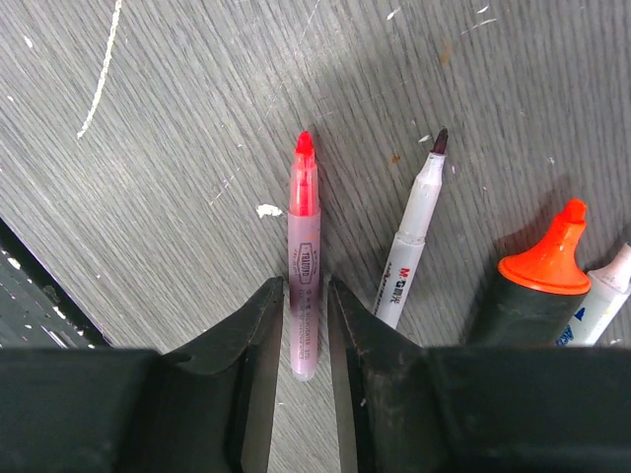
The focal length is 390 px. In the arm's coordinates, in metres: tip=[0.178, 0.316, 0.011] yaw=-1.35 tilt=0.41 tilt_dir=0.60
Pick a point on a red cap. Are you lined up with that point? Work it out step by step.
Red cap: at (546, 268)
Spot straight below the gripper: (304, 287)
Offset right in the picture ~ 0.075 m
Offset up in the picture ~ 0.025 m
Picture right, in the arm's axes = (cos(yaw), sin(yaw)) = (cos(-1.35), sin(-1.35)) = (0.219, -0.976)
Picture up, in the arm's axes = (-sin(yaw), cos(yaw)) = (0.976, 0.219)
Move = offset right * picture right + offset up * picture up = 0.075 * (0.219, -0.976) + 0.025 * (0.976, 0.219) = (0.041, -0.068) m
Goal = tip + move = (0.178, 0.316) + (0.041, -0.068) = (0.219, 0.248) m
Distance to move = sqrt(0.041**2 + (-0.068)**2) = 0.079 m
Lined up (within 0.02 m)? 0.079 >= 0.02, so no
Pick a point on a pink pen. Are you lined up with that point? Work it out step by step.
Pink pen: at (303, 236)
Spot straight below the gripper: (304, 287)
Offset right in the picture ~ 0.001 m
Offset up in the picture ~ 0.027 m
Picture right, in the arm's axes = (cos(yaw), sin(yaw)) = (cos(-1.35), sin(-1.35)) = (0.219, -0.976)
Picture up, in the arm's axes = (-sin(yaw), cos(yaw)) = (0.976, 0.219)
Move = offset right * picture right + offset up * picture up = 0.001 * (0.219, -0.976) + 0.027 * (0.976, 0.219) = (0.027, 0.005) m
Goal = tip + move = (0.178, 0.316) + (0.027, 0.005) = (0.205, 0.321) m
Distance to move = sqrt(0.027**2 + 0.005**2) = 0.027 m
Lined up (within 0.02 m)? 0.027 >= 0.02, so no
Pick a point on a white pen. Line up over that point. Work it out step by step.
White pen: at (408, 243)
Spot straight below the gripper: (304, 287)
Offset right in the picture ~ 0.036 m
Offset up in the picture ~ 0.027 m
Picture right, in the arm's axes = (cos(yaw), sin(yaw)) = (cos(-1.35), sin(-1.35)) = (0.219, -0.976)
Picture up, in the arm's axes = (-sin(yaw), cos(yaw)) = (0.976, 0.219)
Move = offset right * picture right + offset up * picture up = 0.036 * (0.219, -0.976) + 0.027 * (0.976, 0.219) = (0.034, -0.029) m
Goal = tip + move = (0.178, 0.316) + (0.034, -0.029) = (0.212, 0.287) m
Distance to move = sqrt(0.034**2 + (-0.029)**2) = 0.045 m
Lined up already (within 0.02 m)? 0.045 >= 0.02, so no
